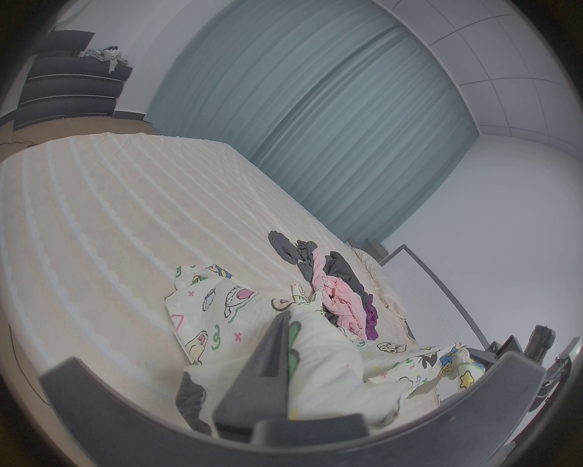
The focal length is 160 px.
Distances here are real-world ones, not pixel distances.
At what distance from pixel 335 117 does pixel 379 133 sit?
48.5 cm

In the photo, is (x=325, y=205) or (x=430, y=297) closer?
(x=430, y=297)

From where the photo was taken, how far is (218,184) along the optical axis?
0.57 meters

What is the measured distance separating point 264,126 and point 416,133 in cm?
163.5

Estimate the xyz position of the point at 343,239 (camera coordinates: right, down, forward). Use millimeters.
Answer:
(653, 78, 1876)

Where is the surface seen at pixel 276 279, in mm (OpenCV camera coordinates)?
(-38, 129, 426)

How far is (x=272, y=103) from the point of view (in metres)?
1.24

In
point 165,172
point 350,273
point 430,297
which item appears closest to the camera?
point 165,172

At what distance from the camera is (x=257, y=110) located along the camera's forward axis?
1276 millimetres

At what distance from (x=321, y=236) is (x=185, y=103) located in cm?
198.3

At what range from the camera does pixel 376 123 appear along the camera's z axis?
4.107 feet

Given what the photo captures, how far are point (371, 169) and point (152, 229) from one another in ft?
5.88

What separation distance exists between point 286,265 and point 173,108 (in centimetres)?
212.3

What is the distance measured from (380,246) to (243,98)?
2.25 meters

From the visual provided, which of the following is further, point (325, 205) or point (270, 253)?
point (325, 205)

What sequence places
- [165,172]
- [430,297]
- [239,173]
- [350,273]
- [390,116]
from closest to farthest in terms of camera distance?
1. [165,172]
2. [350,273]
3. [239,173]
4. [430,297]
5. [390,116]

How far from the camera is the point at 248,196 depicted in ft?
2.29

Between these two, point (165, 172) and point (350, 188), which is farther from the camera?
point (350, 188)

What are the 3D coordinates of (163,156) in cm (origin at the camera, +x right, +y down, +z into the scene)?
(-44.5, -26.8, 42.2)

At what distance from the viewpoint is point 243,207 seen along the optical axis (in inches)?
23.01

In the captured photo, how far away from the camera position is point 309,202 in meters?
1.66

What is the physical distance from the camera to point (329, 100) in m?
1.19

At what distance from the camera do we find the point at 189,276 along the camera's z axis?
210mm
